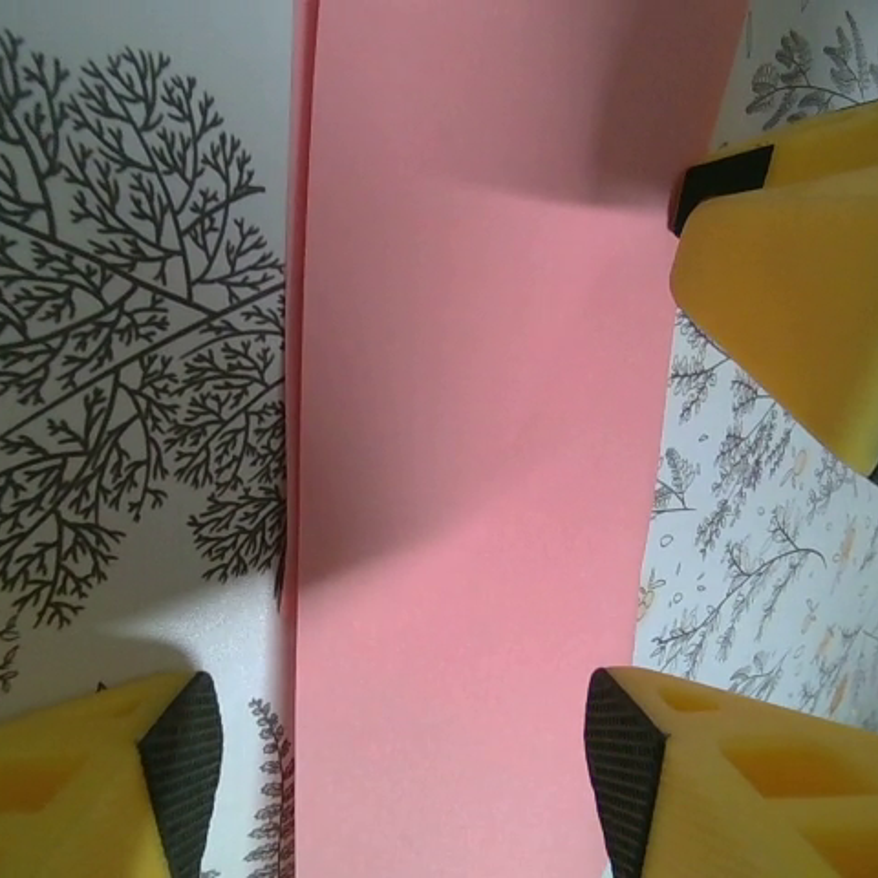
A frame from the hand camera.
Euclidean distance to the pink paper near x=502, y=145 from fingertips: 82 mm
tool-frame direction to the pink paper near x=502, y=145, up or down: up
